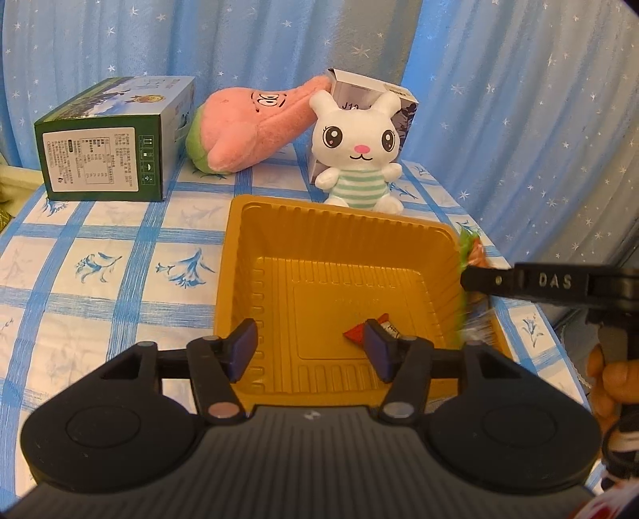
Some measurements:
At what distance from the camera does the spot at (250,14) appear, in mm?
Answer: 484 mm
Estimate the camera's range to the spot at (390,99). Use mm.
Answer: 377 mm
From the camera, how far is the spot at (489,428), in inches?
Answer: 1.9 in
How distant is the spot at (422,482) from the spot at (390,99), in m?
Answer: 0.437 m
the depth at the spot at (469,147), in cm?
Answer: 64.4 cm
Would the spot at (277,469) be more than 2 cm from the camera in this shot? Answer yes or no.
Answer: yes
